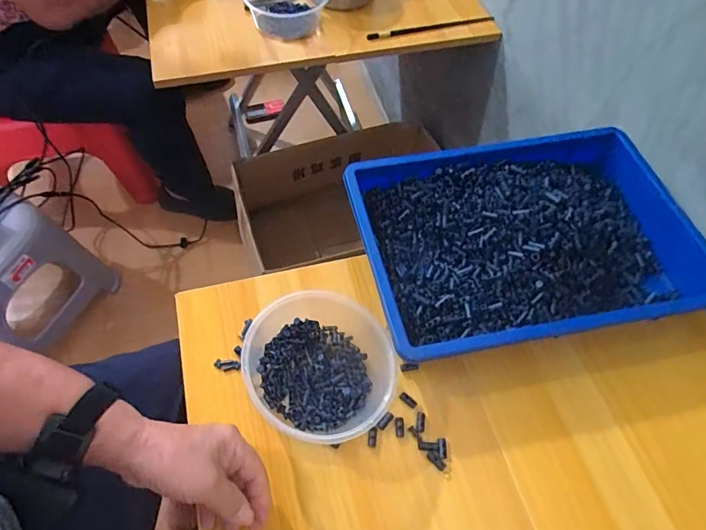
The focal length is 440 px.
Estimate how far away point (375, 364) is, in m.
0.412
